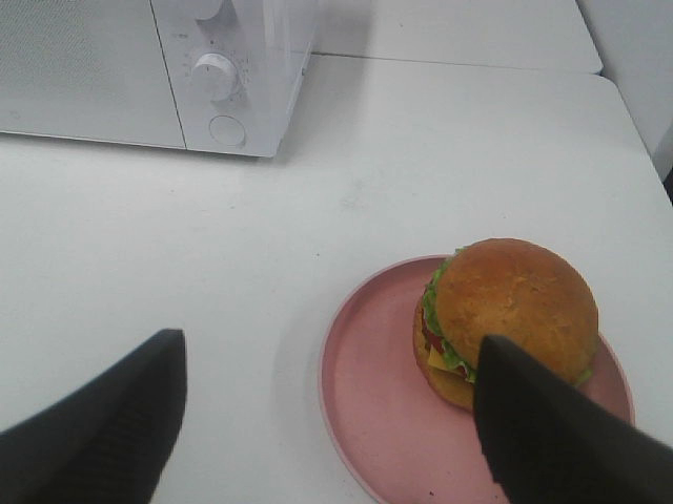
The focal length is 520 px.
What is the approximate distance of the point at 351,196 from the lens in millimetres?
517

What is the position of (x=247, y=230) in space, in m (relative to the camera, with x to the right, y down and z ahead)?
(-0.083, -0.002, 0.485)

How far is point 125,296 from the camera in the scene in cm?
43.2

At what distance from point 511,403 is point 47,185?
0.536 metres

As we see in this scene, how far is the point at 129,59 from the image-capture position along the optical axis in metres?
0.472

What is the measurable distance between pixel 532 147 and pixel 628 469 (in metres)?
0.546

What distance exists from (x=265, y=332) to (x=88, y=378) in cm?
12.9

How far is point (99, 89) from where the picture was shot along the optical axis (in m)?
0.500

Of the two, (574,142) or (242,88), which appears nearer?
(242,88)

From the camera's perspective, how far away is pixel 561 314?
31.0cm

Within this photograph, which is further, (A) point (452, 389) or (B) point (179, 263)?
(B) point (179, 263)

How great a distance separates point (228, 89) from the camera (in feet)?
1.516

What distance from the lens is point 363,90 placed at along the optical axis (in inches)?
25.42

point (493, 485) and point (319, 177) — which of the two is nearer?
point (493, 485)

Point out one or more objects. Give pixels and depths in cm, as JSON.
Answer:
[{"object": "burger", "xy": [511, 309], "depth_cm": 31.3}, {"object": "pink plate", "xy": [369, 387], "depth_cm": 37.5}]

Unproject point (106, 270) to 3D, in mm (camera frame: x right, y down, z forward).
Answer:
(-196, 32, 451)

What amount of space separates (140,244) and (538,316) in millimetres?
338

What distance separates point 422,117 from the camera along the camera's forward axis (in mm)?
610
